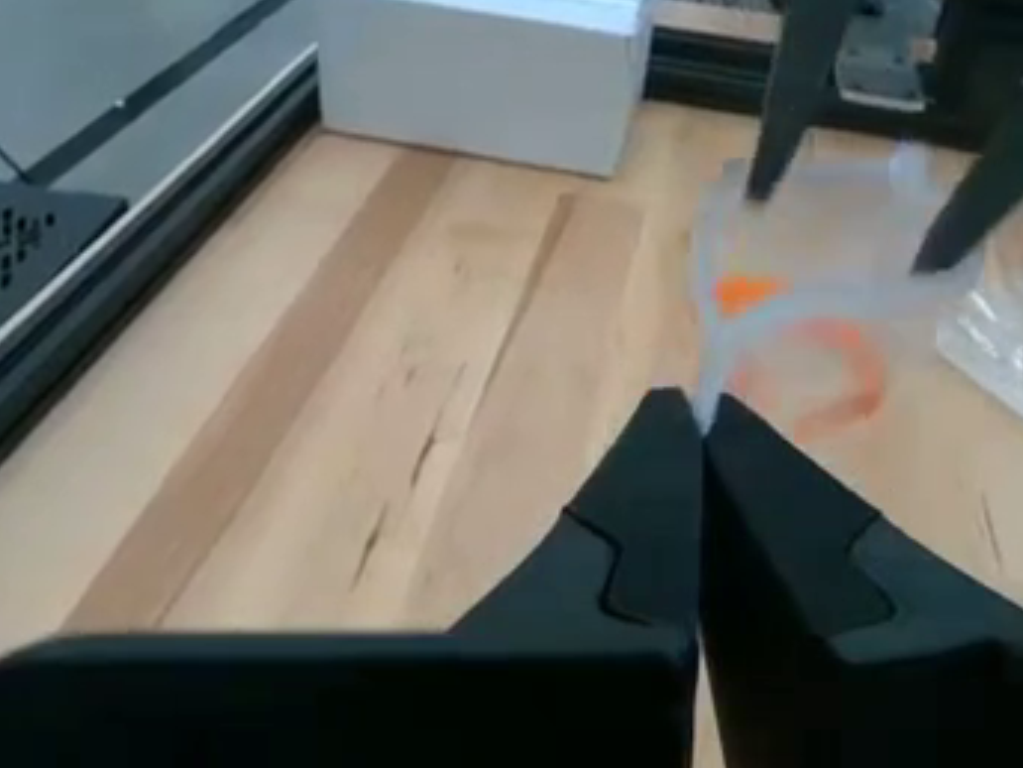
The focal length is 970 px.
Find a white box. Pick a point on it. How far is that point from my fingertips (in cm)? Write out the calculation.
Where the fingertips would meet: at (701, 443), depth ≈ 11.0 cm
White box: at (480, 37), depth ≈ 46.5 cm
Forward = object depth - fingertip depth = 46.5 - 11.0 = 35.5 cm
Right of the fingertips ≈ -7.4 cm
Down from the fingertips ≈ -13.3 cm
Total distance = √(forward² + right² + down²) = √(35.5² + (-7.4)² + (-13.3)²) = 38.6 cm
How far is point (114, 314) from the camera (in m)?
0.367
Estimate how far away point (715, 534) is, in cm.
8.4
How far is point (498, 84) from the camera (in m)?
0.478
